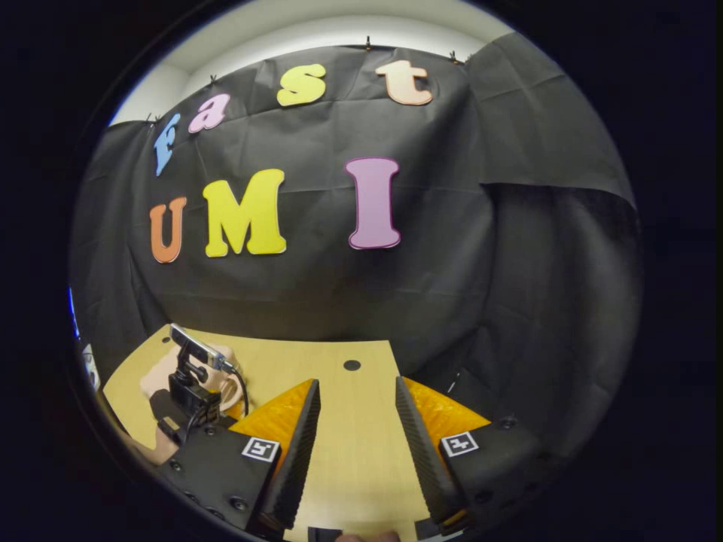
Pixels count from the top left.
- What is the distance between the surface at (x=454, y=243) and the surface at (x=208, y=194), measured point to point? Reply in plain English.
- 91 centimetres or so.
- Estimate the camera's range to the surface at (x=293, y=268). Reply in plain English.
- I'd say 82 centimetres.
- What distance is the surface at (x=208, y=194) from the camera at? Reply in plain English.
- It's roughly 74 centimetres from the lens.
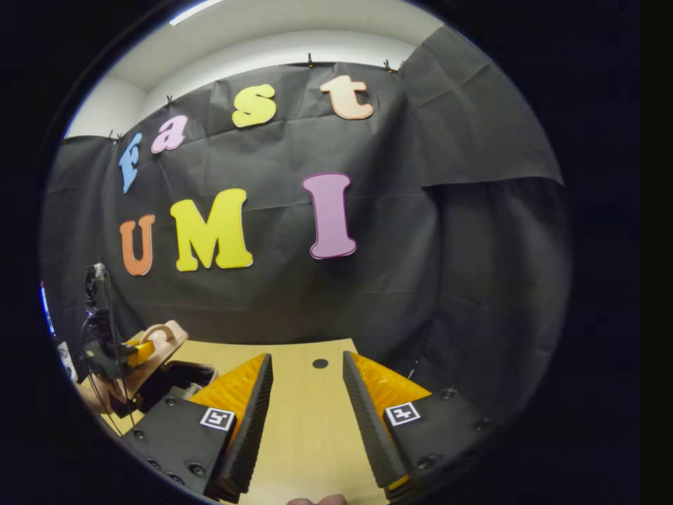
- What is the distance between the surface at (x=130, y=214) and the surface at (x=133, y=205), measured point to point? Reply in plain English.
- 5 centimetres or so.
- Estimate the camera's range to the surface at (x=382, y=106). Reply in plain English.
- I'd say 79 centimetres.
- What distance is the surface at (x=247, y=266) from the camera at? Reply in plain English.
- It's roughly 81 centimetres from the lens.
